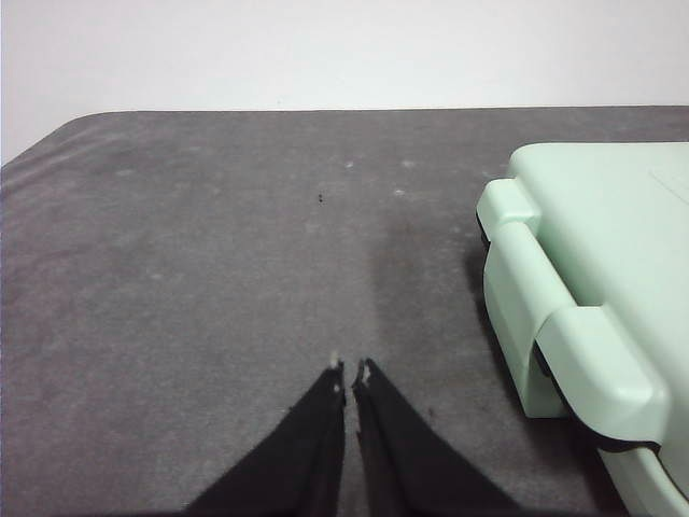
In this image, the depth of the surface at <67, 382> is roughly 0.271 meters.
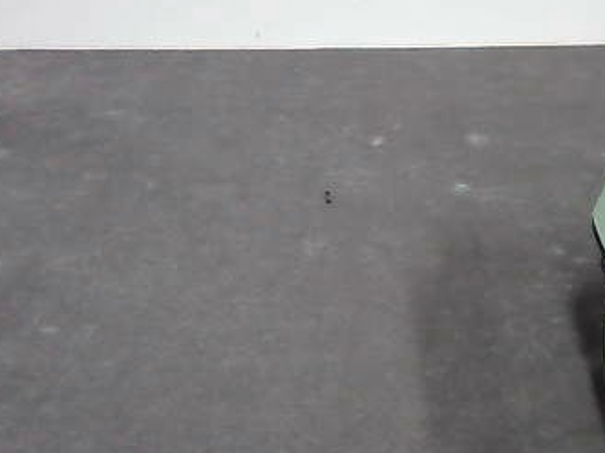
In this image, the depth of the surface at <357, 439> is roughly 0.291 meters.
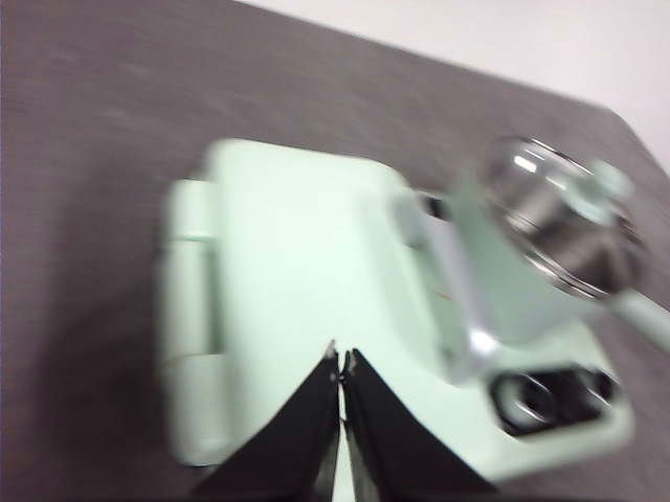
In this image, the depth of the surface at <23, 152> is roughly 0.368 meters.
